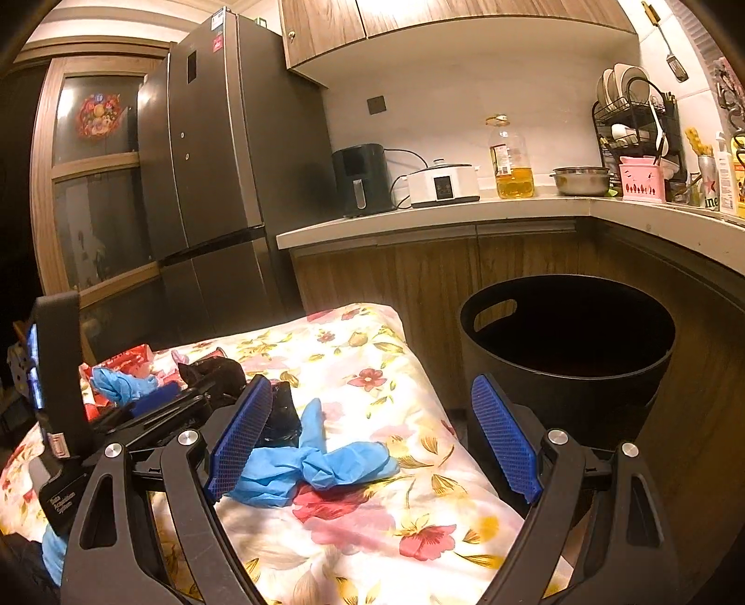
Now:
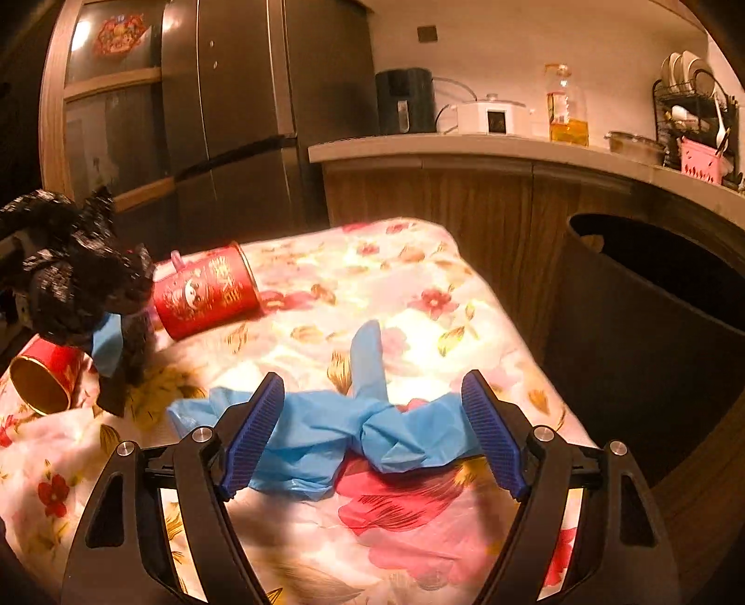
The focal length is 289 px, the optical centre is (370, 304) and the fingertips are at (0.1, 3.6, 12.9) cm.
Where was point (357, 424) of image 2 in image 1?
[299, 462]
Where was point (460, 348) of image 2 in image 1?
[381, 412]
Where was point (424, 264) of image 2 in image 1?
[366, 347]
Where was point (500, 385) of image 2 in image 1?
[401, 436]
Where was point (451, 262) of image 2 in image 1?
[388, 343]
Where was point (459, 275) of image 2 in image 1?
[392, 353]
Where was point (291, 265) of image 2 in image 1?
[265, 355]
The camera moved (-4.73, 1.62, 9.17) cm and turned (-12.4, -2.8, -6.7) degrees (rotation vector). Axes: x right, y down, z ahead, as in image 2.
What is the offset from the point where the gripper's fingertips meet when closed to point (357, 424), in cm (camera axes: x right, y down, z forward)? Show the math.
Match in image 1: (299, 462)
Lens distortion: too large to triangulate
Estimated depth ≈ 11.6 cm
Right of the camera ≈ -0.6 cm
Down from the camera ≈ 5.2 cm
Offset = (right, down, depth) - fingertips = (-0.6, 5.2, 11.6) - (0.1, 3.6, 12.9) = (-0.7, 1.6, -1.3) cm
Is that point where the fingertips would close? maybe
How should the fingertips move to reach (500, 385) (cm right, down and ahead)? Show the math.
Match in image 1: (401, 436)
Lens distortion: too large to triangulate
Estimated depth ≈ 15.1 cm
Right of the camera ≈ 7.6 cm
Down from the camera ≈ 4.7 cm
Offset = (right, down, depth) - fingertips = (7.6, 4.7, 15.1) - (0.1, 3.6, 12.9) = (7.5, 1.1, 2.2) cm
Is that point where the fingertips would close? no
